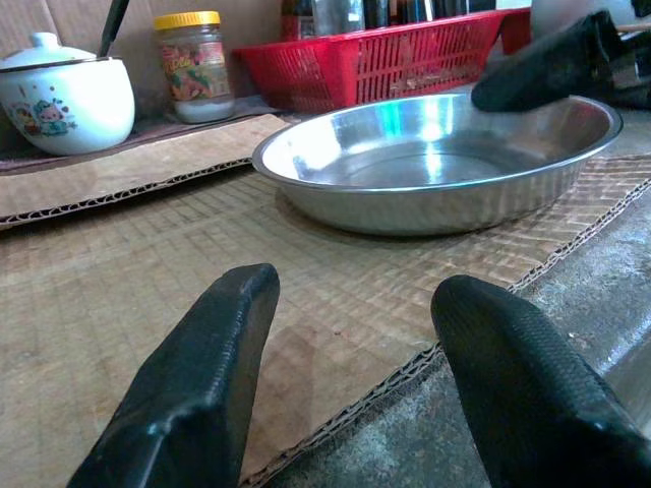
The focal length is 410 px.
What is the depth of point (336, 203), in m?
0.164
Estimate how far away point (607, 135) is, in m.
0.153
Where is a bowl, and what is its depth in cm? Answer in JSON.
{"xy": [421, 165], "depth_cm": 24.1}
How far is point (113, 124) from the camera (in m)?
0.403
